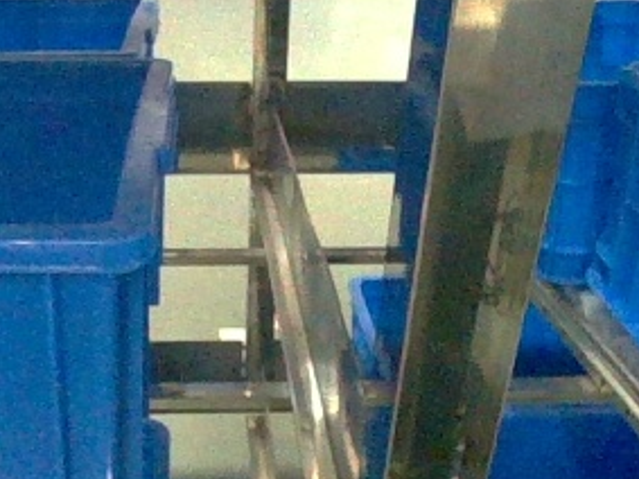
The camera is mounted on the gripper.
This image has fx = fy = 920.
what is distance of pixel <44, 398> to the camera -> 0.395 metres
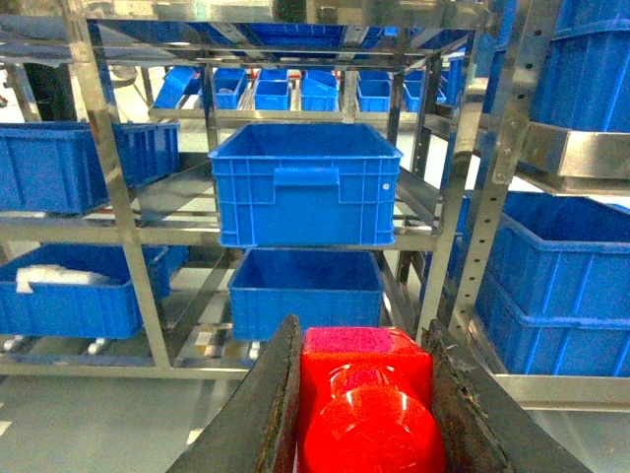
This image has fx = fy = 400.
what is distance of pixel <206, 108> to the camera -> 1.391 metres
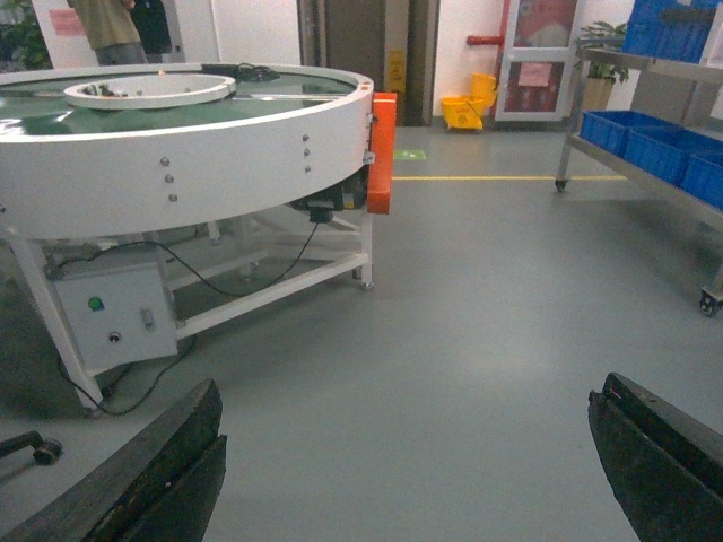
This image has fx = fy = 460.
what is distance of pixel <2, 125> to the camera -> 1.273 metres
